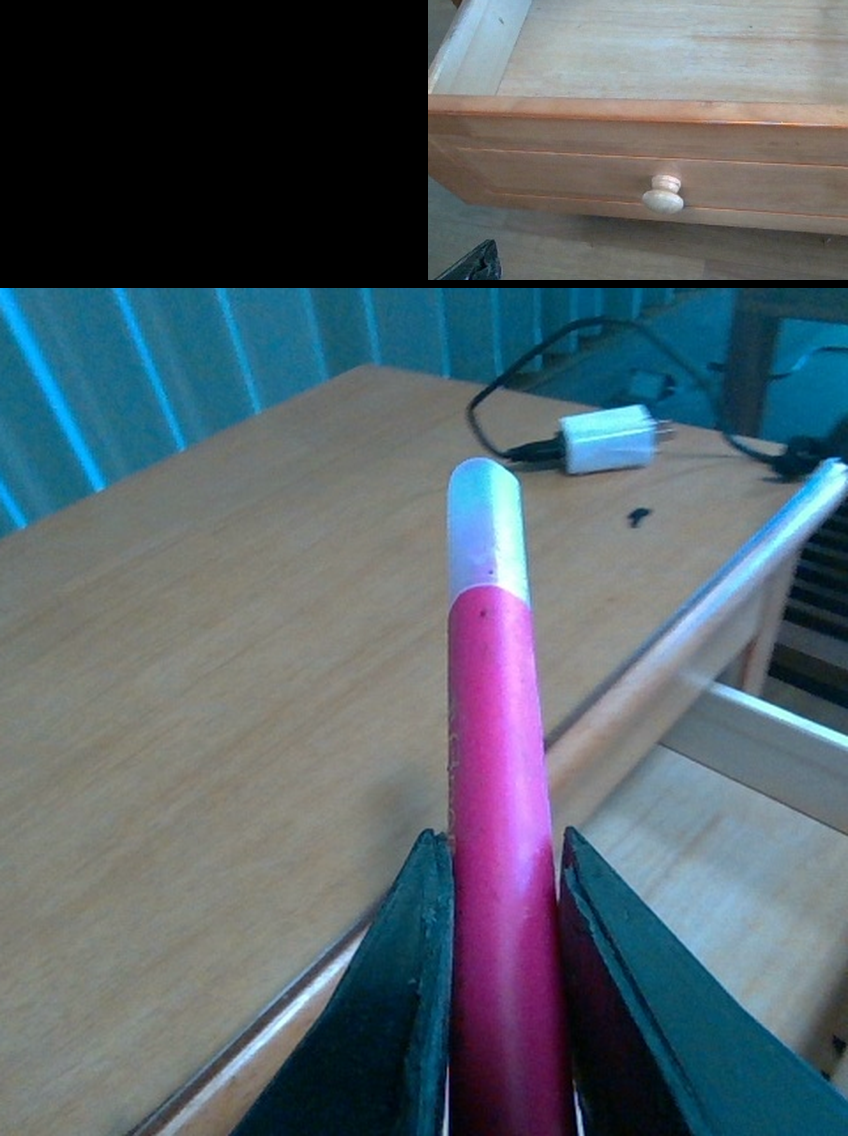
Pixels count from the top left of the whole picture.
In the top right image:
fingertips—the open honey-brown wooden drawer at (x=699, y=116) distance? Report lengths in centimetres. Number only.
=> 16.6
